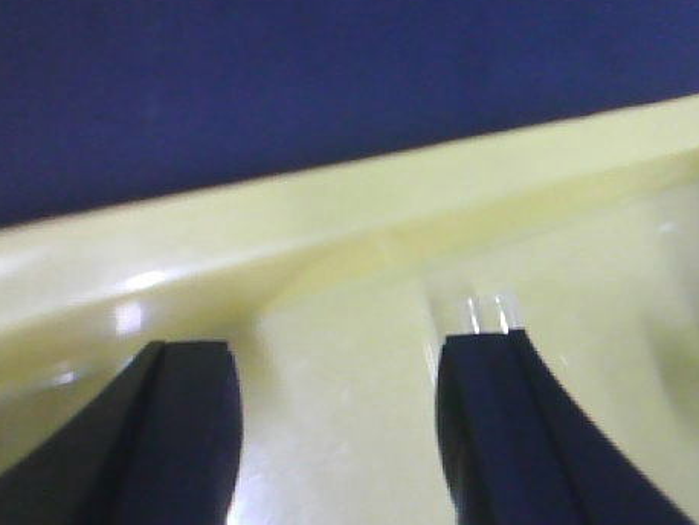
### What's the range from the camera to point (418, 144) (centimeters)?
approx. 21.1 centimeters

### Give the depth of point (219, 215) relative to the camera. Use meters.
approx. 0.143 meters

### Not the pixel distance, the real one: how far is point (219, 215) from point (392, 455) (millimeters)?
approx. 84 millimeters

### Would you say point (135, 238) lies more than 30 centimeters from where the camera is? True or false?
false

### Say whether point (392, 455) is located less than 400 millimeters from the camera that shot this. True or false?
true

